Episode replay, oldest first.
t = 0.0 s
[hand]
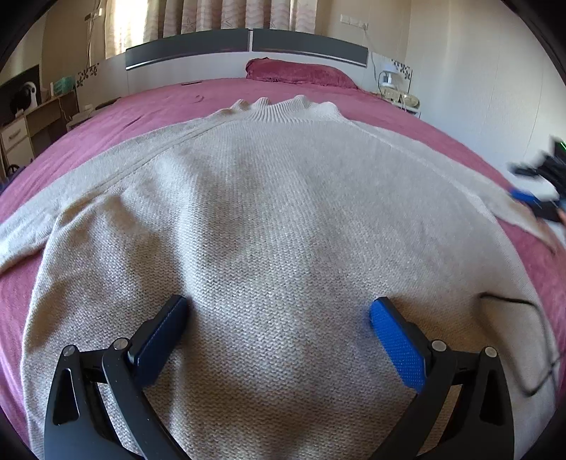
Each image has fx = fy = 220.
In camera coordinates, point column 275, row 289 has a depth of 11 cm.
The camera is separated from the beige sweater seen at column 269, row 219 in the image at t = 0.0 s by 15 cm.
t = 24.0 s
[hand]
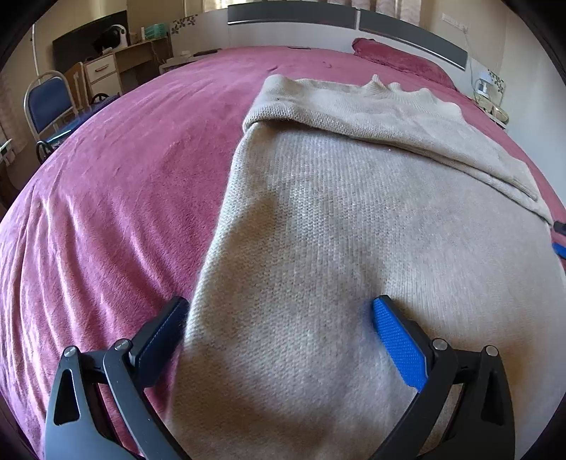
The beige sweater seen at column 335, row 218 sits 13 cm from the camera.
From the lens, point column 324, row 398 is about 8 cm away.
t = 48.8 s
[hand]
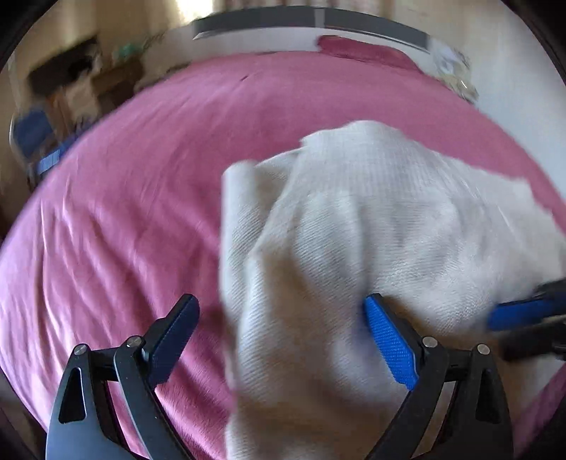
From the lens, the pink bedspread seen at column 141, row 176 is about 23 cm away.
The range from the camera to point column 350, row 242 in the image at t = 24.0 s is 12 cm.
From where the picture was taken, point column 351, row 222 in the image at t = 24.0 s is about 13 cm away.
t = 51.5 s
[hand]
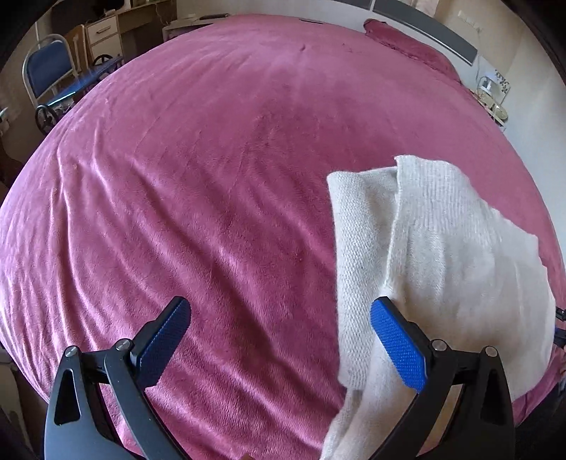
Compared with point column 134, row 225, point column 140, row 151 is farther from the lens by 4 cm.
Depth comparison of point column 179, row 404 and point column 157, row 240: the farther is point column 157, row 240.
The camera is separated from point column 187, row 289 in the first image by 11 cm.
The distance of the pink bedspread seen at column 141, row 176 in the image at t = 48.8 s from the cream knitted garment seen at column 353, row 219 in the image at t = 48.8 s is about 25 cm.
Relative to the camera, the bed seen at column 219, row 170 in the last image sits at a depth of 19 cm.
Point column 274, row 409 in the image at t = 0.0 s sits 7 cm from the camera.
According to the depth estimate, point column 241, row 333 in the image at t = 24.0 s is 9 cm from the camera.
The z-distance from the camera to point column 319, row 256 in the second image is 11 cm.
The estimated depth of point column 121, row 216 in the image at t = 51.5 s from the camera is 17 cm.
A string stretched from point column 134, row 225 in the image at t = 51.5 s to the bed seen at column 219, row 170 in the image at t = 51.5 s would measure 10 cm.
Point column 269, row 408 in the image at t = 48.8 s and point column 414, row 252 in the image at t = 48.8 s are 13 cm apart.
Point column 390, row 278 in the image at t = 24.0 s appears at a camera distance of 11 cm.
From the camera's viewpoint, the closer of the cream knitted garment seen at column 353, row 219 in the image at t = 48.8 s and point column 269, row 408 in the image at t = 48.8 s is point column 269, row 408 in the image at t = 48.8 s.
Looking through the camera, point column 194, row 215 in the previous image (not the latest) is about 19 cm away.
